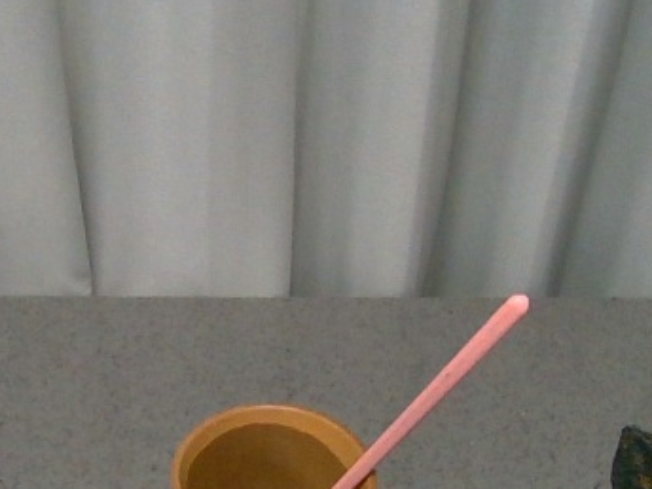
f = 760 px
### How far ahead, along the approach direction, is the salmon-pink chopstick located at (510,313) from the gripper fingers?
10.2cm

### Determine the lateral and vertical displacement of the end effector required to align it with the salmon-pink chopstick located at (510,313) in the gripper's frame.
7.1cm right / 4.5cm down

